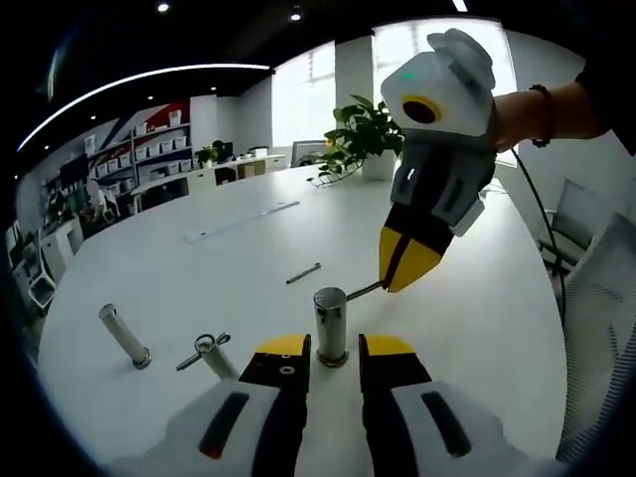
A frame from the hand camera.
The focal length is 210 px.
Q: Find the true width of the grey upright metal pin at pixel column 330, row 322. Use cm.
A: 1.9 cm
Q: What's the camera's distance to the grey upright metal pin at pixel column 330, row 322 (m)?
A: 0.120 m
